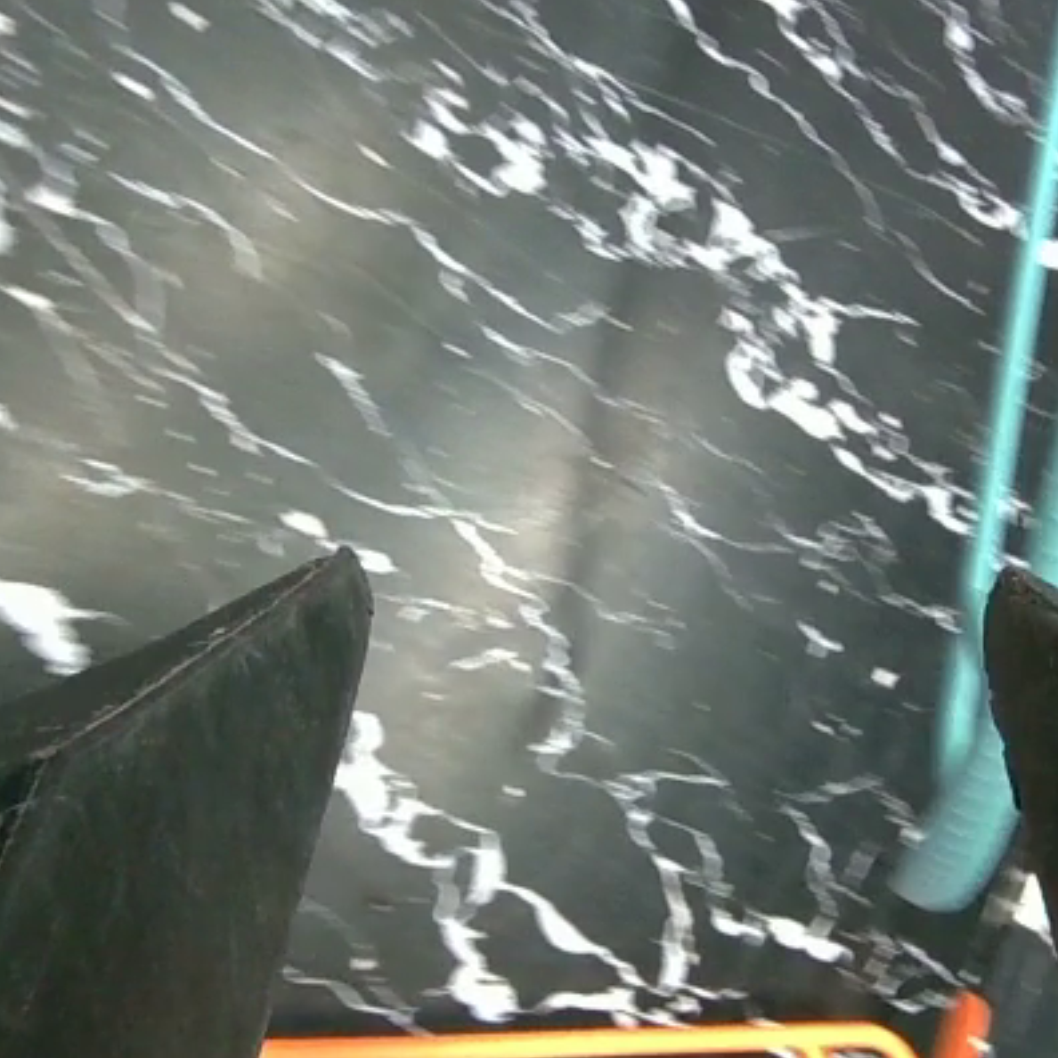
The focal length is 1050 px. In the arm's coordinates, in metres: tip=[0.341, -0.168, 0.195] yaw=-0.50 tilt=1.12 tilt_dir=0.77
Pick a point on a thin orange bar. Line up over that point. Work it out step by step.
Thin orange bar: at (834, 1035)
Spot straight below the gripper: (352, 609)
Offset right in the image ≈ 0.151 m
Offset up in the image ≈ -0.133 m
Image right, in the arm's axes = (cos(yaw), sin(yaw)) = (cos(-0.50), sin(-0.50)) = (0.878, -0.479)
Image up, in the arm's axes = (-sin(yaw), cos(yaw)) = (0.479, 0.878)
Move = offset right · image right + offset up · image up = 0.151 · (0.878, -0.479) + (-0.133) · (0.479, 0.878) = (0.069, -0.189) m
Target = tip + move = (0.341, -0.168) + (0.069, -0.189) = (0.410, -0.357) m
Length of the move = √(0.069² + (-0.189)²) = 0.201 m
Lined up already (within 0.02 m)? 0.201 ≥ 0.02, so no
